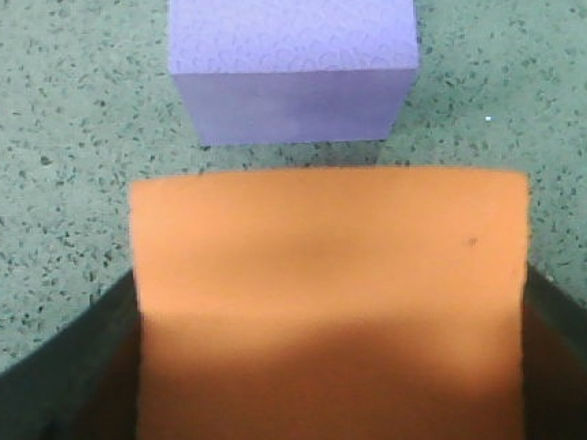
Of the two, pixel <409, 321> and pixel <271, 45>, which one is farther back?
Pixel <271, 45>.
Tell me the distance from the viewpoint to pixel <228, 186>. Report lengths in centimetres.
9.8 cm.
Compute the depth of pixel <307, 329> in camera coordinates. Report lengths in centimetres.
9.9 cm.
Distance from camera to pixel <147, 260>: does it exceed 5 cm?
Yes.
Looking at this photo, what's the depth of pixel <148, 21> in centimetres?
22.3 cm.
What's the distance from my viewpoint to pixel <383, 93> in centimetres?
17.1 cm.
